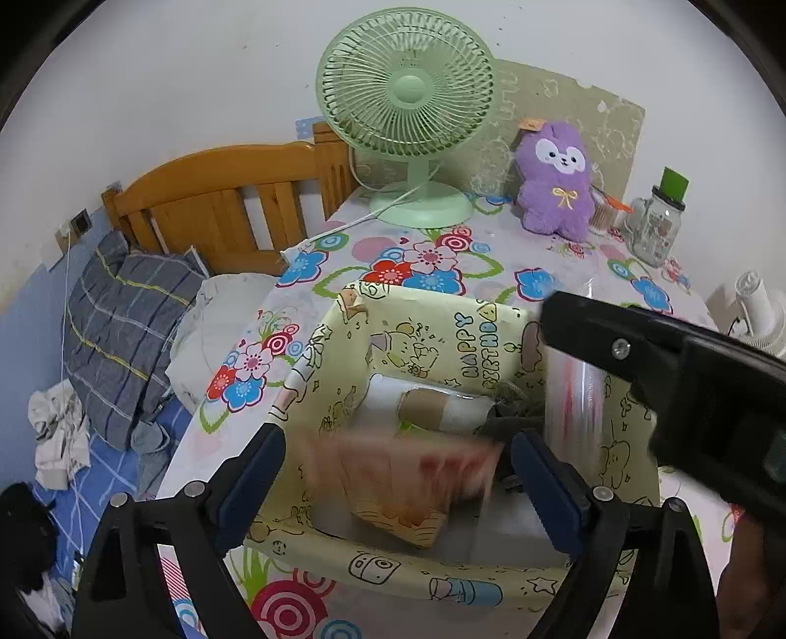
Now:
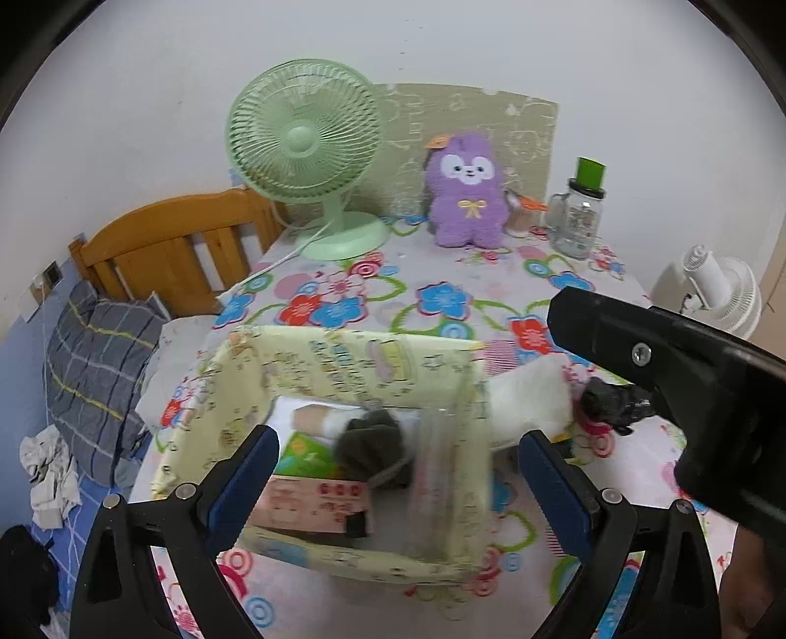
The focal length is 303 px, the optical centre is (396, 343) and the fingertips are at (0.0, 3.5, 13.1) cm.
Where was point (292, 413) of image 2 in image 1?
[400, 398]
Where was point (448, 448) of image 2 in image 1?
[595, 449]
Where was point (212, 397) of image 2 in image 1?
[317, 374]
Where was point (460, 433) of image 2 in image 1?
[619, 434]
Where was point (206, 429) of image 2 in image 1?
[305, 417]
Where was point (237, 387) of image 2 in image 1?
[342, 361]
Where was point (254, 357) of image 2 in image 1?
[366, 324]
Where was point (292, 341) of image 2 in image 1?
[430, 310]
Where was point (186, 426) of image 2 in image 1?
[284, 413]
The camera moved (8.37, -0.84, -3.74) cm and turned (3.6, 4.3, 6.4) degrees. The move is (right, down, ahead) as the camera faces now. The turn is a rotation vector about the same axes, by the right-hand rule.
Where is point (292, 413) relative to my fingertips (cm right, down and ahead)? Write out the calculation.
In image 1: (400, 398)
Lens distortion: too large to triangulate
Depth by eye ≈ 26.8 cm
Right of the camera ≈ -9.8 cm
Down from the camera ≈ 6.6 cm
Offset = (right, down, depth) - fingertips = (-9.8, 6.6, 26.8) - (0.0, 3.5, 13.1) = (-9.8, 3.1, 13.7) cm
Would the fingertips close on that exact spot? no
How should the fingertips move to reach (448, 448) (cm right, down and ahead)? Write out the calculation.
In image 1: (595, 449)
Lens distortion: too large to triangulate
Depth by eye ≈ 19.1 cm
Right of the camera ≈ 3.5 cm
Down from the camera ≈ 7.0 cm
Offset = (right, down, depth) - fingertips = (3.5, 7.0, 19.1) - (0.0, 3.5, 13.1) = (3.5, 3.5, 6.0) cm
Would the fingertips close on that exact spot? no
